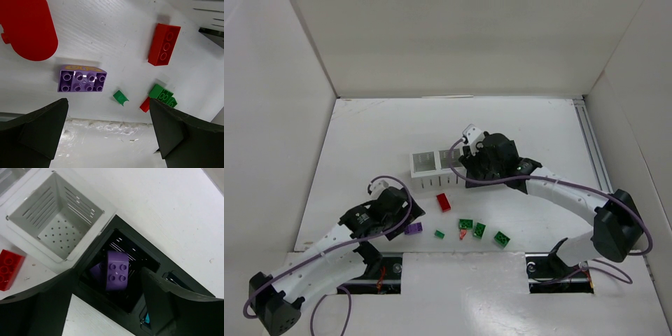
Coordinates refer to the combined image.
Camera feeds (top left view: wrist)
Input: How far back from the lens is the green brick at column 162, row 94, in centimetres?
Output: Its depth is about 28.6 centimetres.
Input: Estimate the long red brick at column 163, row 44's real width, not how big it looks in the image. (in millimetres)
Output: Probably around 38 millimetres.
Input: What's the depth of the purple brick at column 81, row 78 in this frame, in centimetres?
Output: About 17.4 centimetres from the camera.
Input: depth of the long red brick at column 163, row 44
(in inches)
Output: Approximately 8.4 inches.
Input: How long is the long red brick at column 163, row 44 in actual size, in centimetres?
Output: Estimated 6.3 centimetres.
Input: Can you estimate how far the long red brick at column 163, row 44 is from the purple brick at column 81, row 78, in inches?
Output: Estimated: 5.4 inches.
